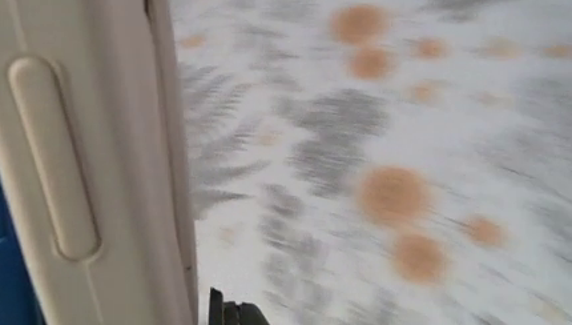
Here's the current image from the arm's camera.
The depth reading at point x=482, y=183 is 14.0 inches.
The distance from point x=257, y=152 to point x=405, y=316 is 5.6 inches.
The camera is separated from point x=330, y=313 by 13.0 inches.
